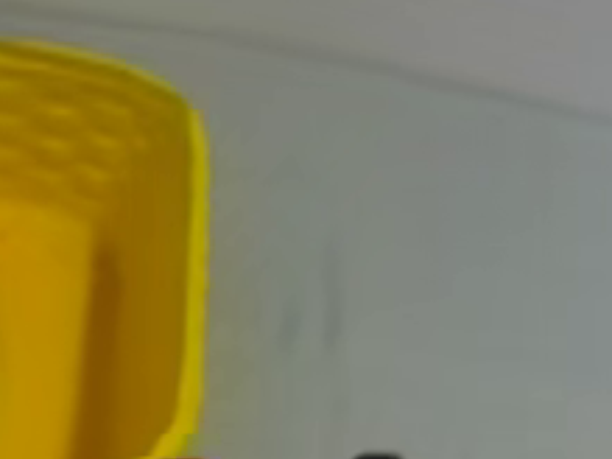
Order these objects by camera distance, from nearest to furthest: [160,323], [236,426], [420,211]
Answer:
[160,323] → [236,426] → [420,211]

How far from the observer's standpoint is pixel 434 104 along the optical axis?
69.5cm

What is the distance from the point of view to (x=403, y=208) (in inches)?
25.09

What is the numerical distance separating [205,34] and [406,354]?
0.819 ft

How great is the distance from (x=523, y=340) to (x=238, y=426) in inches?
6.76

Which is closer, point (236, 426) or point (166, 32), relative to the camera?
point (236, 426)

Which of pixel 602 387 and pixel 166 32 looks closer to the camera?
pixel 602 387

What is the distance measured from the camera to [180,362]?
417 mm

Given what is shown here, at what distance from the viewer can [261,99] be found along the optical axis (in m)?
0.670

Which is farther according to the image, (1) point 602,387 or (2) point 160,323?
(1) point 602,387

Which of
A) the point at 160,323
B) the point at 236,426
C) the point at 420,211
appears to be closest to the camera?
the point at 160,323

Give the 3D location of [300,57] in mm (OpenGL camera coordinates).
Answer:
(-3, 111, -696)

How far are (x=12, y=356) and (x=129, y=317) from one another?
6.1 centimetres

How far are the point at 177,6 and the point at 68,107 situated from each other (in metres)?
0.177

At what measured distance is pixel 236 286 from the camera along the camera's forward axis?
1.910ft

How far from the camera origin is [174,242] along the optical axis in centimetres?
46.9

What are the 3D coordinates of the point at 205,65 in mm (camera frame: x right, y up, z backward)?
(-63, 104, -679)

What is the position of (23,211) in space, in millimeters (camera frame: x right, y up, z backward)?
(-148, 10, -556)

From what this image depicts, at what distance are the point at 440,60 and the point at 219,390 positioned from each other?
268mm

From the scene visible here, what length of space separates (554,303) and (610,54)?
0.171m

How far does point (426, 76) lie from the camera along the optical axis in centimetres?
69.6

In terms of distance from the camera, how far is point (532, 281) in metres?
0.621

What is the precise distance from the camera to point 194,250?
442mm
